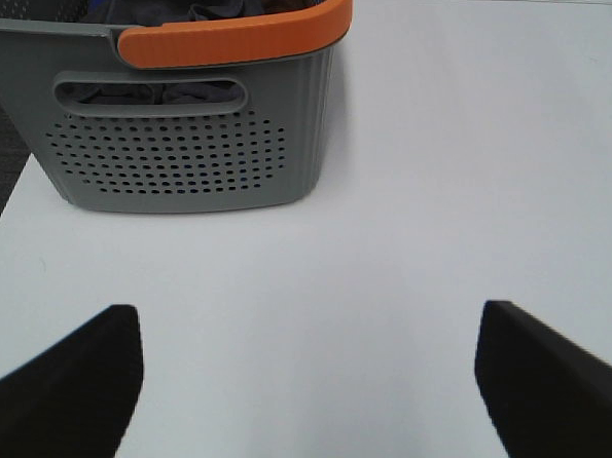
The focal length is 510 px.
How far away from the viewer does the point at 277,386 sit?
0.357 metres

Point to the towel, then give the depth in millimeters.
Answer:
(182, 0), 502 millimeters

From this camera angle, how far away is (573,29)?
0.627 meters

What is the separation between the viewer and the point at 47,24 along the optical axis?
0.280 m

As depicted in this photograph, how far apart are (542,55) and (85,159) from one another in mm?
515

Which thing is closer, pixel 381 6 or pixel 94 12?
pixel 94 12

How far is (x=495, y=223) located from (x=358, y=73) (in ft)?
0.769

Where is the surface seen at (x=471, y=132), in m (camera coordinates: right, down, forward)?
(0.168, -0.097, 0.511)

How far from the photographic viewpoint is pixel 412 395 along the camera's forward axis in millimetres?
356

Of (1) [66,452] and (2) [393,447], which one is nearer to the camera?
(1) [66,452]

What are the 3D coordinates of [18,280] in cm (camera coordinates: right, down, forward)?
(-22.3, 4.0, 40.1)

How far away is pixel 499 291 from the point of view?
1.331ft

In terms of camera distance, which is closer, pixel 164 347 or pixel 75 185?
pixel 164 347

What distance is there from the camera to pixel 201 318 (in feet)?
1.265

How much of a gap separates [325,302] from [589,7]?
0.565m

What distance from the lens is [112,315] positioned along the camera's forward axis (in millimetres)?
109

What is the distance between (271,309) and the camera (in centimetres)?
39.1

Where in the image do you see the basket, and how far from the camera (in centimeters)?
[188, 156], 38.0 centimeters

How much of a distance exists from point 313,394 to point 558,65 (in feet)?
1.559
